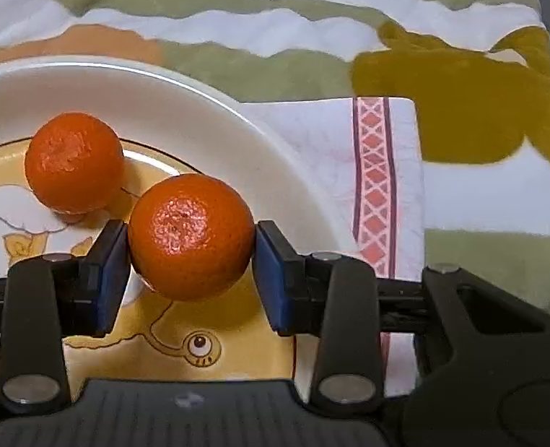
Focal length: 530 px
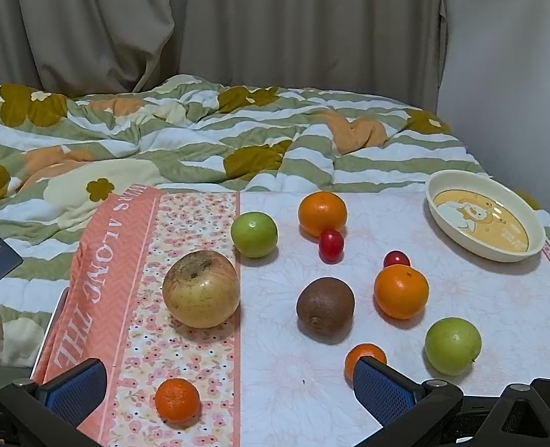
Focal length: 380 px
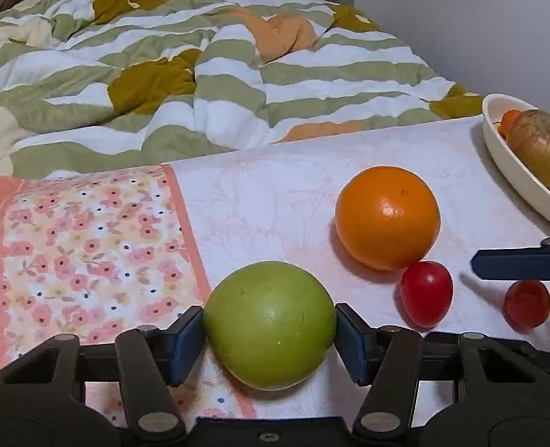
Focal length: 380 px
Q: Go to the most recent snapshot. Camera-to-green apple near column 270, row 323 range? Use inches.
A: 4.9
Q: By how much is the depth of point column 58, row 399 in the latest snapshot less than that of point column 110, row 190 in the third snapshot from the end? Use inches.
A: 4.8
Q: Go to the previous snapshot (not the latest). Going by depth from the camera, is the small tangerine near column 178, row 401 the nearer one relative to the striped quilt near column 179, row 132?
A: Yes
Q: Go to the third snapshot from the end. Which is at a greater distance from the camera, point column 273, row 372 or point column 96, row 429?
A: point column 273, row 372
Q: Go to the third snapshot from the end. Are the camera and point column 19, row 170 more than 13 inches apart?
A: No
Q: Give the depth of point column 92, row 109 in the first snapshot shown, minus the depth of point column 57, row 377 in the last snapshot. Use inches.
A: 4.9
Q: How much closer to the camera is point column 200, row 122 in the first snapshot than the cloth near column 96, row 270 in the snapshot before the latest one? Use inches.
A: 8.0
